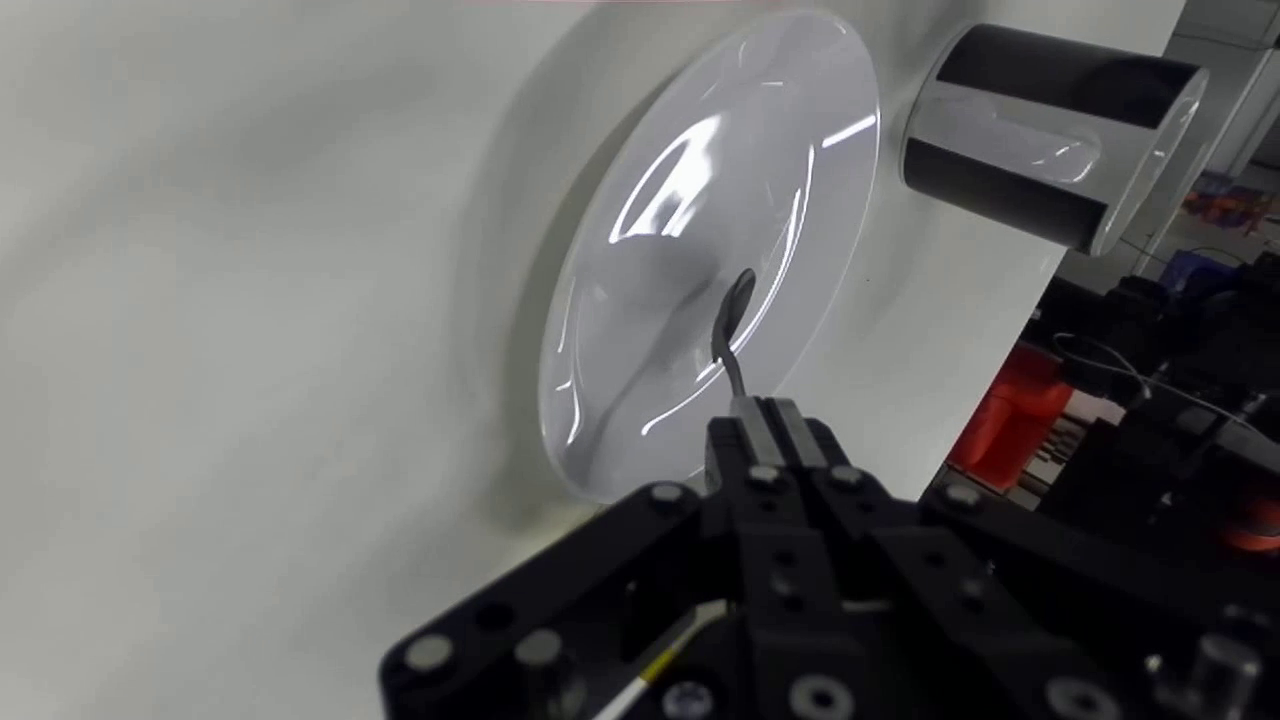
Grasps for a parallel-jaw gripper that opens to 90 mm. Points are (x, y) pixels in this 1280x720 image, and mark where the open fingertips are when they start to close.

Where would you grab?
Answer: [[721, 249], [733, 336]]

